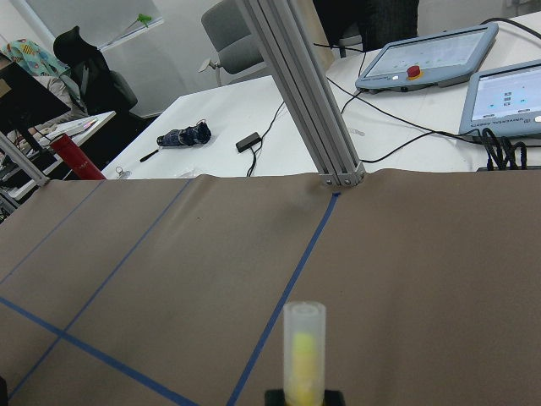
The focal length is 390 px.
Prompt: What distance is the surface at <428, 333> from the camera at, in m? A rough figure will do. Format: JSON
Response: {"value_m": 0.39}

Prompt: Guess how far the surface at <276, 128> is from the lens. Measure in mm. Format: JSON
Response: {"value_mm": 1124}

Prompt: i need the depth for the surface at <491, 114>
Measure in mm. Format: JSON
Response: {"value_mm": 704}

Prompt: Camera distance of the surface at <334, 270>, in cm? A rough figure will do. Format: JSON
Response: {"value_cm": 51}

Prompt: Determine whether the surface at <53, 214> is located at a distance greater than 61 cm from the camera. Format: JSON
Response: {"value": true}

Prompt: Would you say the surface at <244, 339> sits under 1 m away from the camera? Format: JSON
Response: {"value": true}

